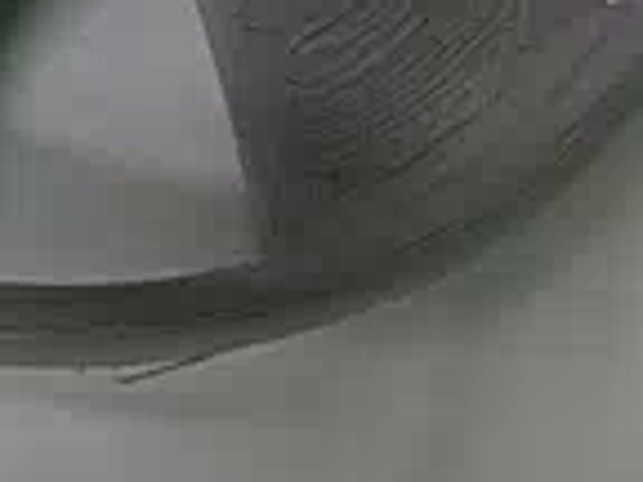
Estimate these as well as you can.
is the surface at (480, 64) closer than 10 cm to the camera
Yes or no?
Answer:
No
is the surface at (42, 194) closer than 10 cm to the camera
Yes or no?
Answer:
No
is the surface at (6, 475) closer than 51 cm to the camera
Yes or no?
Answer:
Yes
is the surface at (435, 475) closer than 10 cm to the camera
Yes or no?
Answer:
No
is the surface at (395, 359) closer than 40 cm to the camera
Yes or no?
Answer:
Yes
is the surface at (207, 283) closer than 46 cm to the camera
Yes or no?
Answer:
Yes
